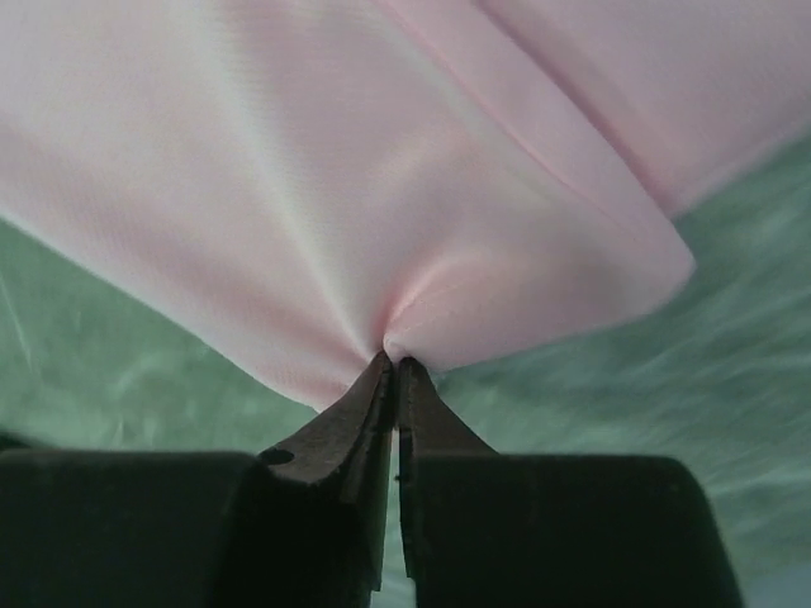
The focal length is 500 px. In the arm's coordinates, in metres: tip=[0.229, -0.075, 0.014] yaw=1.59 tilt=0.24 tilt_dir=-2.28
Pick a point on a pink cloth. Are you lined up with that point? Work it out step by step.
Pink cloth: pixel (444, 183)
Where the gripper would land: (402, 348)
Gap right in the image ≈ 0.012 m
Gap up in the image ≈ 0.058 m
Image right, in the arm's axes = (cos(yaw), sin(yaw)) = (cos(1.59), sin(1.59)) = (-0.019, 1.000)
Image up, in the arm's axes = (-sin(yaw), cos(yaw)) = (-1.000, -0.019)
Move = gap right × image right + gap up × image up = 0.012 × (-0.019, 1.000) + 0.058 × (-1.000, -0.019) = (-0.058, 0.011) m
Target = tip + move = (0.229, -0.075) + (-0.058, 0.011) = (0.171, -0.064) m
Distance to move = √((-0.058)² + 0.011²) = 0.059 m
Lined up (within 0.02 m)? 0.059 ≥ 0.02, so no
